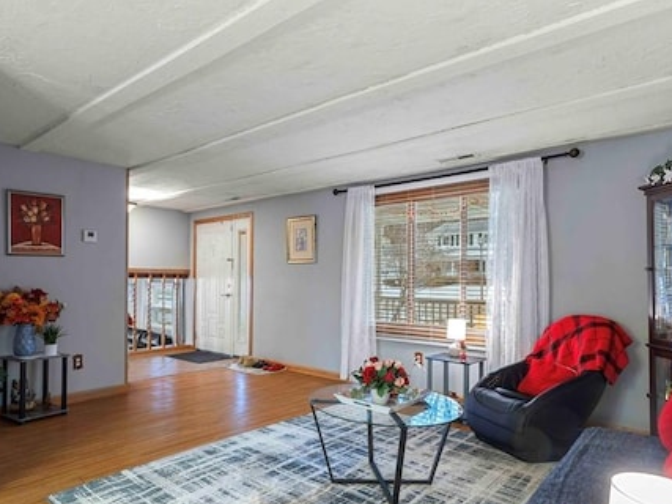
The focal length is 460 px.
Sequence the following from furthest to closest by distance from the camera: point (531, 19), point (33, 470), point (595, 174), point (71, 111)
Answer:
point (595, 174) → point (71, 111) → point (33, 470) → point (531, 19)

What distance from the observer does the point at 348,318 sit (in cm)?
520

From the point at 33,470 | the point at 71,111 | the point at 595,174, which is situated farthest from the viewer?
the point at 595,174

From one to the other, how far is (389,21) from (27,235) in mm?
3586

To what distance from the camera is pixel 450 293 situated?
4.62 metres

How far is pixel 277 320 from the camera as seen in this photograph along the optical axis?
6097mm

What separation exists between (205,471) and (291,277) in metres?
3.47

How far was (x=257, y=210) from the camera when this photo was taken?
642cm

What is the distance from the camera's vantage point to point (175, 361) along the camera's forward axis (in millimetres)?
6199

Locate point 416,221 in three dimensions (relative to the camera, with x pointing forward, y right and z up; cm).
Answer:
(492, 82, 31)

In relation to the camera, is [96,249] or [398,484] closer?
[398,484]

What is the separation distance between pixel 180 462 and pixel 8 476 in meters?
0.99

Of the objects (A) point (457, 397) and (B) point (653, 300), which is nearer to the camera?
(B) point (653, 300)

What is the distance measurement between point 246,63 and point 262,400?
3.08 meters

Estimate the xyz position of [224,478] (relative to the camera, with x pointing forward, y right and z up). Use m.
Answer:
(2.58, -0.66, -1.33)

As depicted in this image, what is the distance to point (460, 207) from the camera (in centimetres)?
462

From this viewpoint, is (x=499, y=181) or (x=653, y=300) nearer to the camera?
(x=653, y=300)

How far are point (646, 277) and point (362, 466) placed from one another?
8.26 feet

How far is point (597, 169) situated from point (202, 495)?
12.1 ft

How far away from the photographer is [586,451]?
2236mm

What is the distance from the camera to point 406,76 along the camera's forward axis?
2.62 meters

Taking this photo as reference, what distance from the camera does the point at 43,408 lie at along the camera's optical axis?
3737 mm

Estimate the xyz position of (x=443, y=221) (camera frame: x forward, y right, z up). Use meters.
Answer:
(4.73, 1.05, 0.29)
